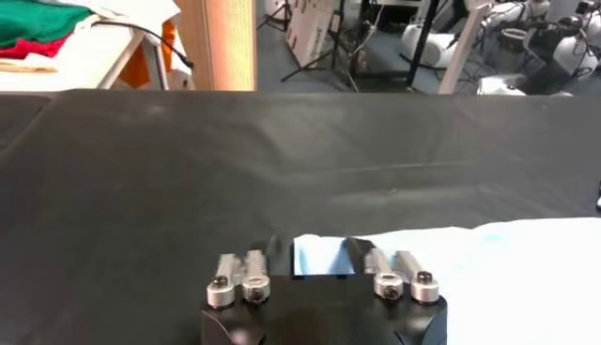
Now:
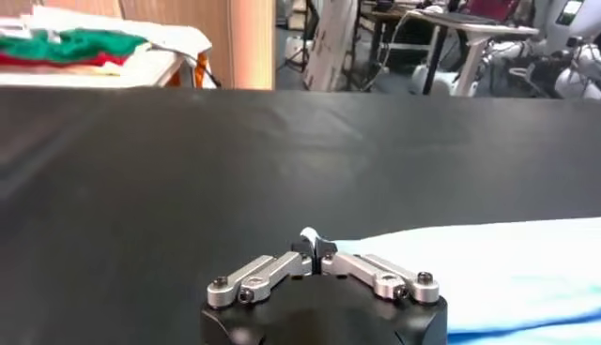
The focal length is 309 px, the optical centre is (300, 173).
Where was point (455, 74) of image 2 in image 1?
[449, 37]
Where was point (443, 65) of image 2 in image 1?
[436, 26]
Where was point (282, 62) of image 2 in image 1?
[262, 20]
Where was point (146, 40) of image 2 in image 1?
[90, 11]
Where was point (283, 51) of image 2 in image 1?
[263, 7]
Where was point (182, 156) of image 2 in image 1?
[135, 221]
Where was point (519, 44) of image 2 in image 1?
[520, 5]
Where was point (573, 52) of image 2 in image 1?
[582, 19]
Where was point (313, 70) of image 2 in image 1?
[296, 30]
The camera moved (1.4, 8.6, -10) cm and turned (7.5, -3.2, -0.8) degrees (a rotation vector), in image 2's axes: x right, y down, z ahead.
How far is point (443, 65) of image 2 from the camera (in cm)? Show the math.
In image 1: (436, 26)
Lens distortion: small
Corrected for the turn = (436, 26) rotated by (-7.5, 3.2, 0.8) degrees = (451, 72)
Parallax in x = 451 - 443 = 8 px, too small to triangulate
Estimated depth ≈ 290.9 cm
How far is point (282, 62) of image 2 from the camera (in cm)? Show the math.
In image 1: (262, 20)
Lens distortion: small
Corrected for the turn = (262, 20) rotated by (-7.5, 3.2, 0.8) degrees = (283, 68)
Parallax in y = 68 - 62 = 6 px, too small to triangulate
Estimated depth ≈ 356.5 cm
